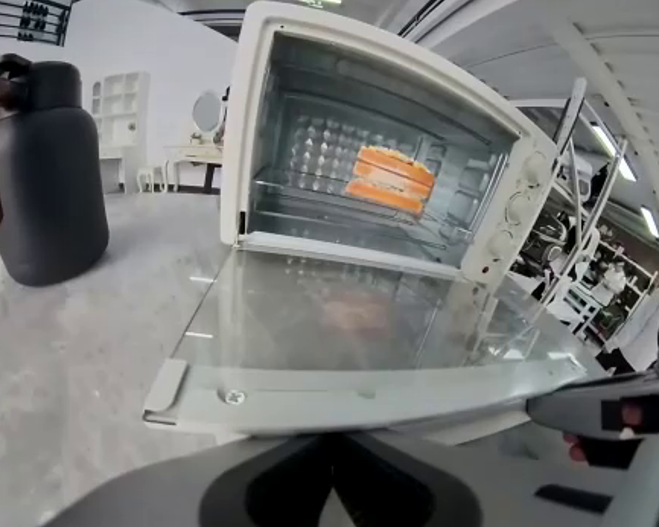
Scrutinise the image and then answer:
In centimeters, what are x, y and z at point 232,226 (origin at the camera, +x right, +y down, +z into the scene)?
(-10.5, -4.3, 23.9)

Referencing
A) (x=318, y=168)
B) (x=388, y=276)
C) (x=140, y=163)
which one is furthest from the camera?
(x=140, y=163)

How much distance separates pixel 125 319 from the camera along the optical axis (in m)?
0.143

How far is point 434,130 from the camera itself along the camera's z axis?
1.207 feet

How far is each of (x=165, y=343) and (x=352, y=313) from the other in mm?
158

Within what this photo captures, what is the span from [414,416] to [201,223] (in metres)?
0.394

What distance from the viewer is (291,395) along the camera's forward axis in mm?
88

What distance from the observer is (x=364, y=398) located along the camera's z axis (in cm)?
9.2

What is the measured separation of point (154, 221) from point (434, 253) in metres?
0.485

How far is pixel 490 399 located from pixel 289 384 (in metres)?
0.116

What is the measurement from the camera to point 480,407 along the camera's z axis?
0.097m

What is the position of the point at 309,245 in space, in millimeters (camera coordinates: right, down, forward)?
(-24, -21, 275)

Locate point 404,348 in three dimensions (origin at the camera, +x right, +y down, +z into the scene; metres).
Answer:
(0.062, 0.068, 0.173)

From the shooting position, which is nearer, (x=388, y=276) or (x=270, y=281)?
(x=270, y=281)

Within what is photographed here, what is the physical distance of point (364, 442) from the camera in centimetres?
7.0

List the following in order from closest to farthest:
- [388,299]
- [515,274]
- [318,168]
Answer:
[388,299] < [318,168] < [515,274]

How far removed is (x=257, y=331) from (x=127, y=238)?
0.266 meters

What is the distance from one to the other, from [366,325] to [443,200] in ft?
1.033

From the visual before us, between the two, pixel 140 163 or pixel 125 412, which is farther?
pixel 140 163

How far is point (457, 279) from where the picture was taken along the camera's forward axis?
0.330 meters

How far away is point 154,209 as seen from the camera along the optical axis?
385 millimetres

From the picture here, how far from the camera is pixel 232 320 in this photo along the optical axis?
6.61 inches

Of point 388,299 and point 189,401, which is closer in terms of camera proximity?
point 189,401
